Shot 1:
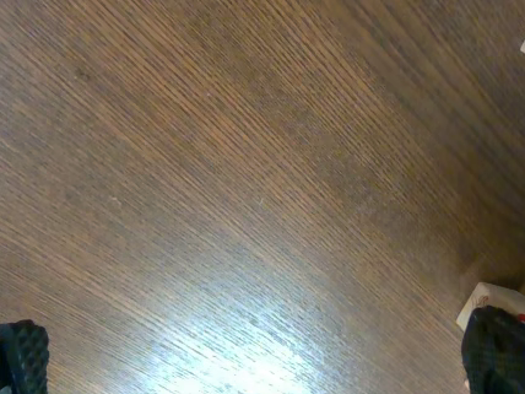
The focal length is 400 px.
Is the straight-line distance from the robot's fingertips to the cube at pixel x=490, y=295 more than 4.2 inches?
yes
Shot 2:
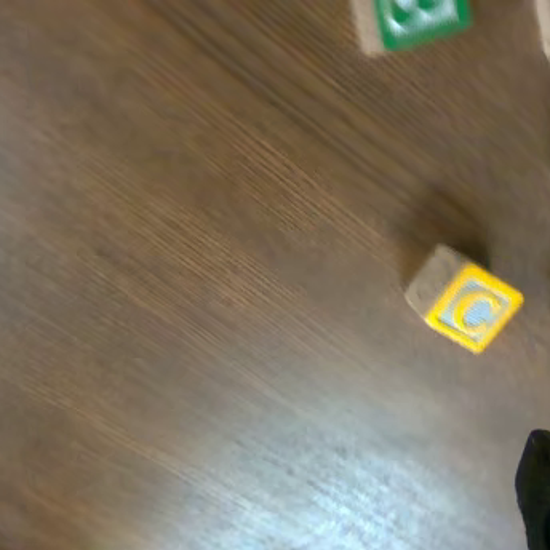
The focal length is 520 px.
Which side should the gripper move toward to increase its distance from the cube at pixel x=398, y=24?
left
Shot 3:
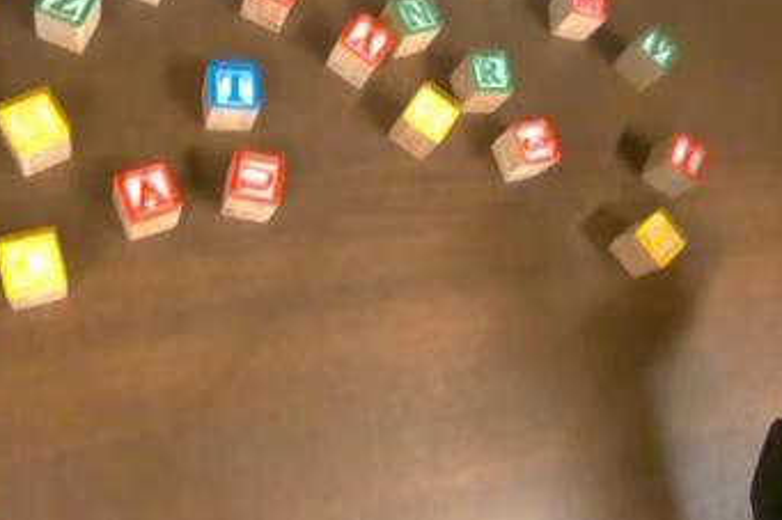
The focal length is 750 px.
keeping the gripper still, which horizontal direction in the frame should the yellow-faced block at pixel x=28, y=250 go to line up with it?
right
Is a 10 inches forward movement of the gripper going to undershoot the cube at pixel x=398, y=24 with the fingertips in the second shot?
no
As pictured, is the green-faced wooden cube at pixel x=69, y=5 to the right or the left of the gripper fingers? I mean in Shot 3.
left
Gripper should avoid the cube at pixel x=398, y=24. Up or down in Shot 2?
down
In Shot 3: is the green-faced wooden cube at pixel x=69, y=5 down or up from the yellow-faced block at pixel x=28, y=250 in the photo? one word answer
up
